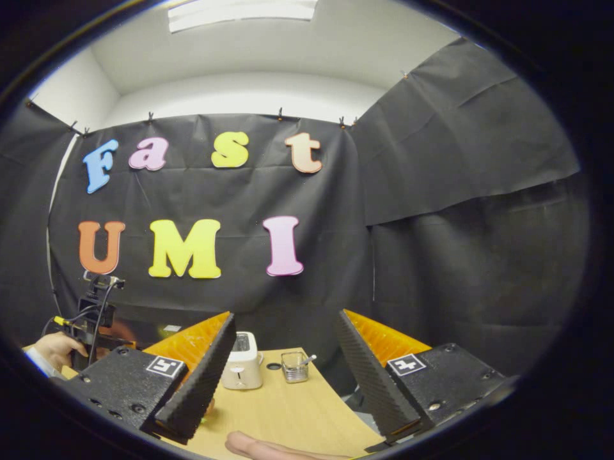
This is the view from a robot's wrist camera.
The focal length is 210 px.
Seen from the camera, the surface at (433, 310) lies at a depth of 0.609 m.
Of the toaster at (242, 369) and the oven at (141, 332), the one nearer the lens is the toaster.
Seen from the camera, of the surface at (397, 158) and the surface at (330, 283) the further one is the surface at (330, 283).
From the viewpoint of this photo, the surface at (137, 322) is 0.595 m away.
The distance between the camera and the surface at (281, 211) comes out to 0.960 m.
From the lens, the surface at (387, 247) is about 0.919 m away.
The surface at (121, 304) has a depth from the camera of 0.585 m.
